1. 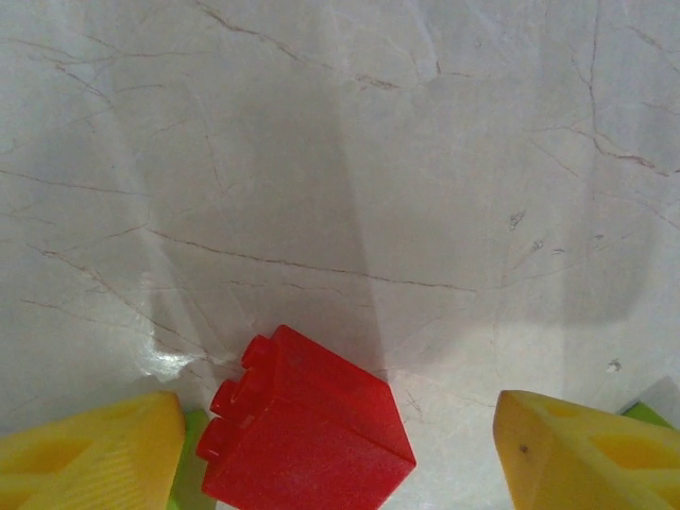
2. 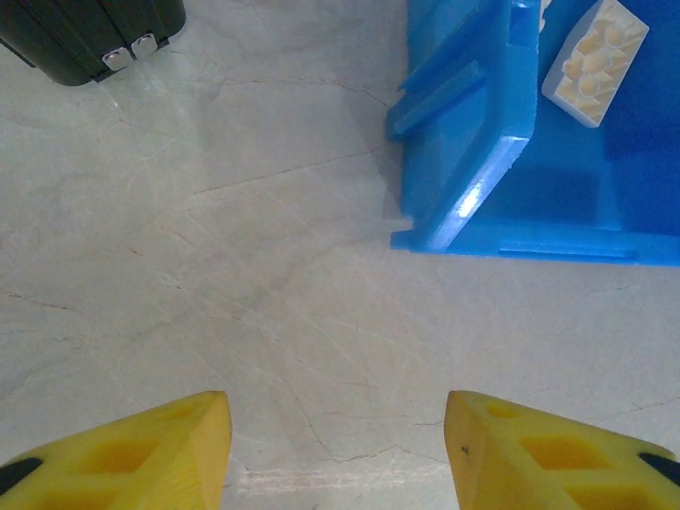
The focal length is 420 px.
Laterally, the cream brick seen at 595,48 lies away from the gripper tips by 14.2 centimetres right.
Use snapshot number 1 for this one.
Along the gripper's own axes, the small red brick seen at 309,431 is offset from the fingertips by 0.6 centimetres left, 0.1 centimetres down and 0.4 centimetres back.
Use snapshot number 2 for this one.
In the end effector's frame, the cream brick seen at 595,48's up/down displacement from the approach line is 7.6 centimetres up.
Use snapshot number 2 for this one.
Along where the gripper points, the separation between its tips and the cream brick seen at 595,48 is 18.3 centimetres.
